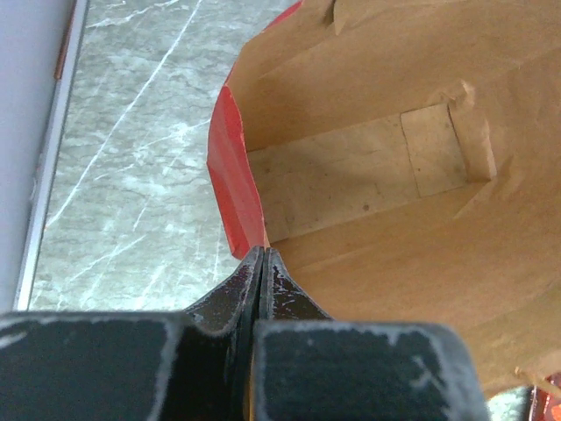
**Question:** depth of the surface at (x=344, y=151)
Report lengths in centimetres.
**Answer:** That's 40.6 cm.

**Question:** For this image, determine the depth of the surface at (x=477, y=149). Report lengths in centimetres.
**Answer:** Maybe 39.0 cm.

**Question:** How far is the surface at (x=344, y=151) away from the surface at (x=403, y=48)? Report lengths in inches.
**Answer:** Roughly 5.8 in.

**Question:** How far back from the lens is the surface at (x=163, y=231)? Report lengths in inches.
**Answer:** Estimated at 15.4 in.

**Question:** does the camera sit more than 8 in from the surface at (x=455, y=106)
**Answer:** Yes.

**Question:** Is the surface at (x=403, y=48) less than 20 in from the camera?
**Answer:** Yes.

